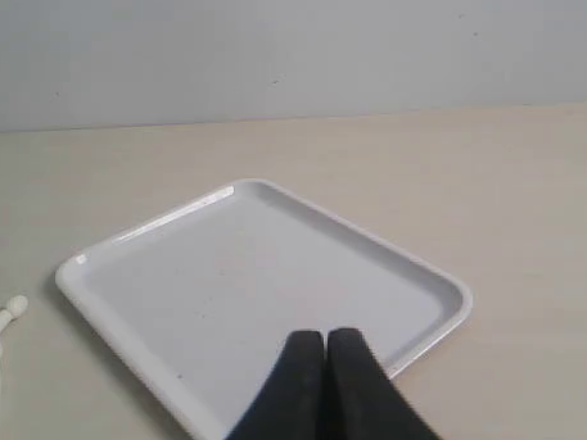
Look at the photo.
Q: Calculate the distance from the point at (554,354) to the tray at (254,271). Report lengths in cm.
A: Approx. 21.1 centimeters
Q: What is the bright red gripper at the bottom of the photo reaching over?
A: The gripper at the bottom is black, not bright red, and it reaches over the edge of a white tray.
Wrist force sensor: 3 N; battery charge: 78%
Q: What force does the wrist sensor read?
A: 3 N
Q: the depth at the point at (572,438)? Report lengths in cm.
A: Approx. 32.8 centimeters
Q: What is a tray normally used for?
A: A tray is normally used for holding or carrying things.
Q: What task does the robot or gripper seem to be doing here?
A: It seems to be moving over the tabletop, perhaps to pick something up or place it in the tray.
